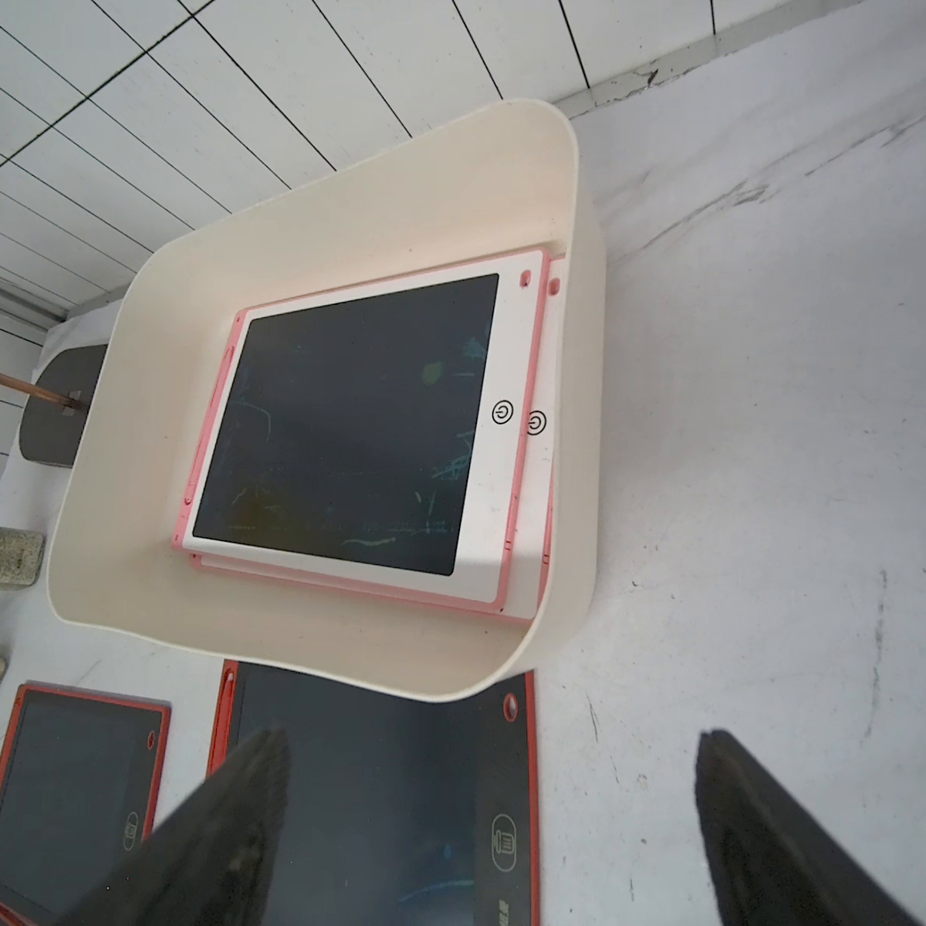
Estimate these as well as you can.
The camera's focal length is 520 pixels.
sideways offset the writing tablet at (353, 484) vs gripper
Report lengths in centimetres.
8.5 to the left

Is the writing tablet at (353, 484) beyond where the jaws end up after a 30cm advance along their pointing direction?
No

